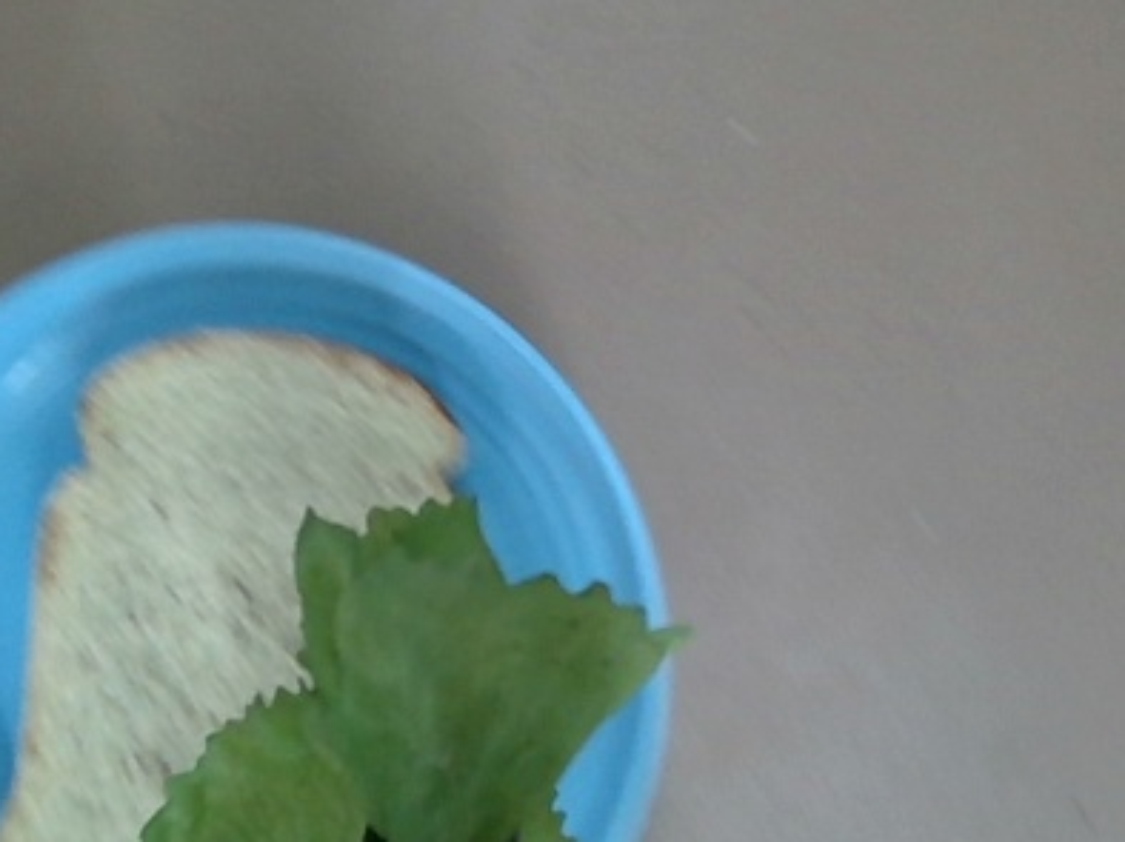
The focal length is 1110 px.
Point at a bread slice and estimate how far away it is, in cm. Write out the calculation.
Position in the image: (218, 435)
Endpoints: (18, 763), (339, 347)
Apparent size = sqrt((339 - 18)**2 + (763 - 347)**2) = 525 px
True size ~ 12.3 cm
Depth = focal length * true size / apparent size = 1110 * 12.3 / 525 = 26.0 cm
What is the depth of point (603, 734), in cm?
25.0
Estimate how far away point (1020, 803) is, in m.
0.264
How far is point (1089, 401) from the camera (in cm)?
27.0
